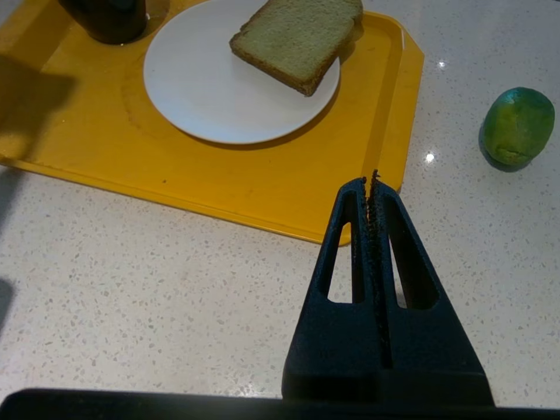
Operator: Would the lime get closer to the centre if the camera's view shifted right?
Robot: yes
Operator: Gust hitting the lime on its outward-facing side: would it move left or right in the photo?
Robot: left
